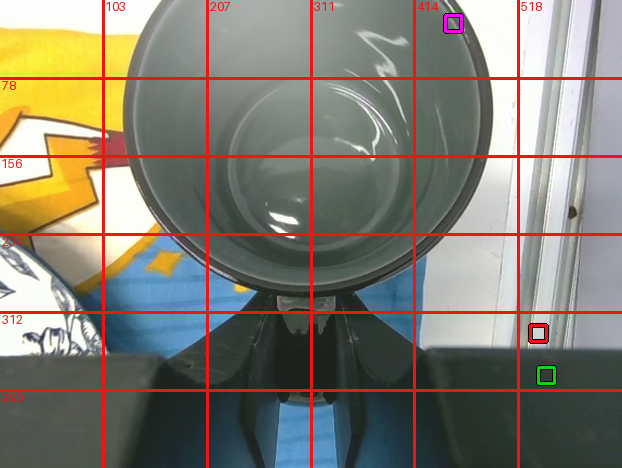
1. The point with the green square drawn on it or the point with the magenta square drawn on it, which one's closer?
point with the green square drawn on it
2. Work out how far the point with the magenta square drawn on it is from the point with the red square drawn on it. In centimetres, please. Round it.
17
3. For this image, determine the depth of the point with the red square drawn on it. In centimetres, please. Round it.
21
